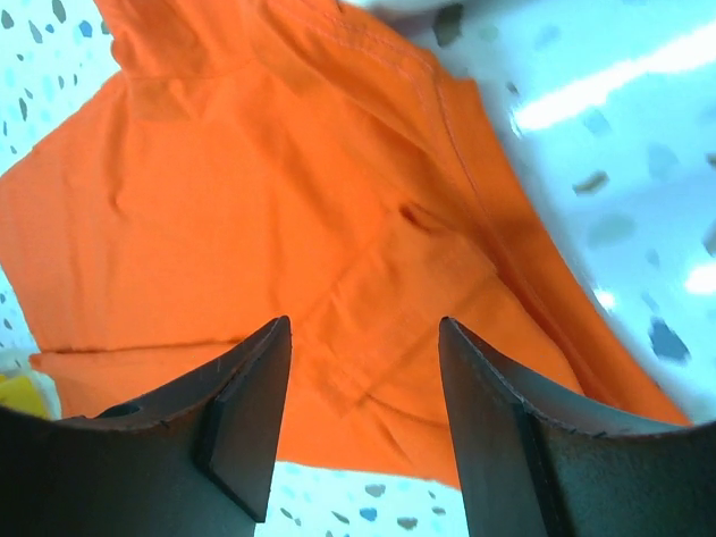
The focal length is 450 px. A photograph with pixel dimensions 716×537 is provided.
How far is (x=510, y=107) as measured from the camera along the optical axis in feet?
0.650

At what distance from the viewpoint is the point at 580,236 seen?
19.9 centimetres

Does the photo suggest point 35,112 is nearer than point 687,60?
No

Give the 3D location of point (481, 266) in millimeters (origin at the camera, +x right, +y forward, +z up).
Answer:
(53, 189, 1)

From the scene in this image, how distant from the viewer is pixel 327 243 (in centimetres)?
26.8

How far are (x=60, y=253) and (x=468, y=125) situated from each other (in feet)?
1.397

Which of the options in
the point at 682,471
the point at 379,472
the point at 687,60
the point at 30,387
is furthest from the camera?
the point at 30,387

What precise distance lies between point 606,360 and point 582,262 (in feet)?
0.154

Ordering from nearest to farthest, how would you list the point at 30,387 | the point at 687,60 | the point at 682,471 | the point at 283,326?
the point at 682,471, the point at 283,326, the point at 687,60, the point at 30,387

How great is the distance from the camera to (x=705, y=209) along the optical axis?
17.3 cm

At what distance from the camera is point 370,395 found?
0.928ft

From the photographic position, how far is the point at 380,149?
0.644ft

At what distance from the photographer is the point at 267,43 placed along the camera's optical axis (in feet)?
0.634

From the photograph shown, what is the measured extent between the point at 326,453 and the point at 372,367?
0.319 feet

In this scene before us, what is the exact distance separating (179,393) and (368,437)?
23.6cm

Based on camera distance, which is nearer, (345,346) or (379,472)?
(345,346)

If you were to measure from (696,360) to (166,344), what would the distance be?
374 millimetres

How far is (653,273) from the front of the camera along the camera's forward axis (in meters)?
0.188

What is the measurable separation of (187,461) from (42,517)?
0.024 meters

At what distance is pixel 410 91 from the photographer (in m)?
0.182

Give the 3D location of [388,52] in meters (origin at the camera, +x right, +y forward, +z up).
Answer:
(0.012, 0.179, 0.087)

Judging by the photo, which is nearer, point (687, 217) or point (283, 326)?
point (283, 326)

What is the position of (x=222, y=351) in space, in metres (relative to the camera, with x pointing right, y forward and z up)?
(-0.106, 0.350, -0.065)
